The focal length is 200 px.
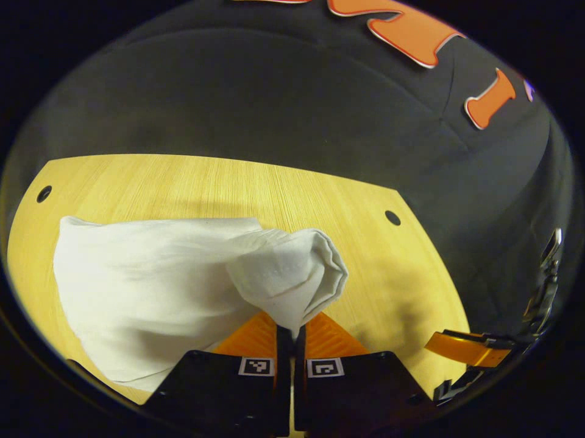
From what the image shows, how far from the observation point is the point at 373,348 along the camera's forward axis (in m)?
0.19

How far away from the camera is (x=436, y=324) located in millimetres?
230

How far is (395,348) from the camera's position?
0.634 feet

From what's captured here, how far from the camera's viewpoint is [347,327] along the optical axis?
21.2 centimetres

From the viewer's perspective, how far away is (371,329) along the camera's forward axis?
21.4 centimetres

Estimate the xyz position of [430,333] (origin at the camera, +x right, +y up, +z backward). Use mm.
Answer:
(242, -225, -217)

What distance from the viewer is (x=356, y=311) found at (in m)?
0.23

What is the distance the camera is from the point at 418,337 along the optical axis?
0.21 m

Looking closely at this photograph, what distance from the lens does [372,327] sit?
0.22 meters

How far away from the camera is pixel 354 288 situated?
25.9 centimetres
